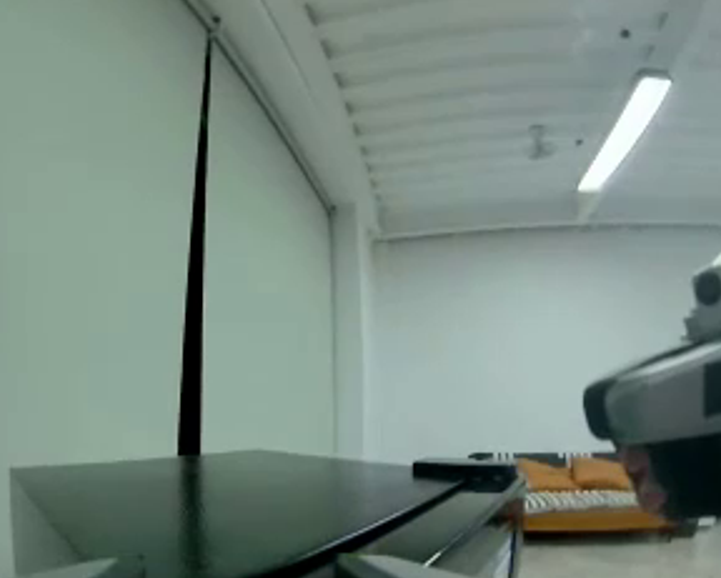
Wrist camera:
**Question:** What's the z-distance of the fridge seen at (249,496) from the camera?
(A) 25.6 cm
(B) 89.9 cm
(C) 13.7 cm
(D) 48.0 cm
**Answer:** A

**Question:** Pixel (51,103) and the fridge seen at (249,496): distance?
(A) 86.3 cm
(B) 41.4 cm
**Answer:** A

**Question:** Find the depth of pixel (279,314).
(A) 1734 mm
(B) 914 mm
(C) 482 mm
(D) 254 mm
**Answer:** A

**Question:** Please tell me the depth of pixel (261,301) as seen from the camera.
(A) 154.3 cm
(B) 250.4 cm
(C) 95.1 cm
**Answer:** A

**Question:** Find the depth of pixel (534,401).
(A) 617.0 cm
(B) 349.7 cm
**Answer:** B

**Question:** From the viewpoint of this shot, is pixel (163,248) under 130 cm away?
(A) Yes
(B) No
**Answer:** A

